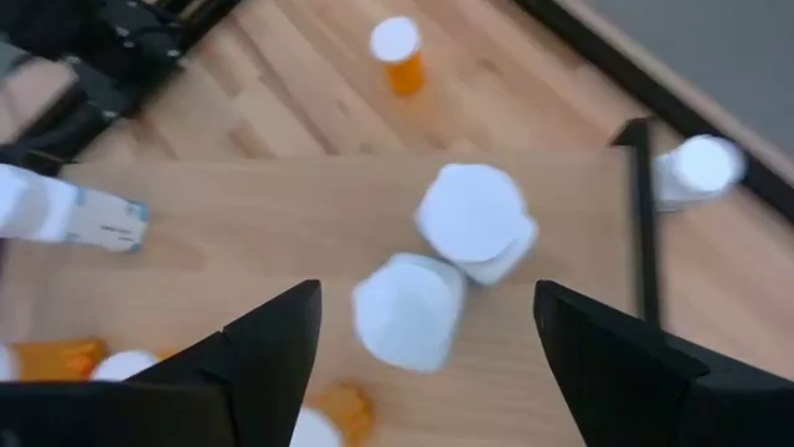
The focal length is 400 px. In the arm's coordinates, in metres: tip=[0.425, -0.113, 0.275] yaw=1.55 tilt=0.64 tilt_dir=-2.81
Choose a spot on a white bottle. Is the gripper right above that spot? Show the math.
White bottle: at (53, 211)
Spot straight below the gripper: (451, 301)
Gap right in the picture: about -0.226 m
Gap up in the picture: about 0.053 m
Picture right, in the arm's axes = (cos(yaw), sin(yaw)) = (cos(1.55), sin(1.55)) = (0.021, 1.000)
Picture up, in the arm's axes = (-sin(yaw), cos(yaw)) = (-1.000, 0.021)
Move = gap right * picture right + gap up * picture up = -0.226 * (0.021, 1.000) + 0.053 * (-1.000, 0.021) = (-0.058, -0.225) m
Target = tip + move = (0.425, -0.113) + (-0.058, -0.225) = (0.367, -0.338) m
Length of the move = sqrt((-0.058)^2 + (-0.225)^2) = 0.232 m
Lined up (within 0.02 m)? 0.232 >= 0.02, so no
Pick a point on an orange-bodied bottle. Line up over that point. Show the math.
Orange-bodied bottle: at (395, 42)
Spot straight below the gripper: (451, 301)
Gap right in the picture: about -0.060 m
Gap up in the picture: about 0.237 m
Picture right, in the arm's axes = (cos(yaw), sin(yaw)) = (cos(1.55), sin(1.55)) = (0.021, 1.000)
Picture up, in the arm's axes = (-sin(yaw), cos(yaw)) = (-1.000, 0.021)
Move = gap right * picture right + gap up * picture up = -0.060 * (0.021, 1.000) + 0.237 * (-1.000, 0.021) = (-0.238, -0.055) m
Target = tip + move = (0.425, -0.113) + (-0.238, -0.055) = (0.187, -0.168) m
Length of the move = sqrt((-0.238)^2 + (-0.055)^2) = 0.244 m
Lined up already (within 0.02 m)? 0.244 >= 0.02, so no
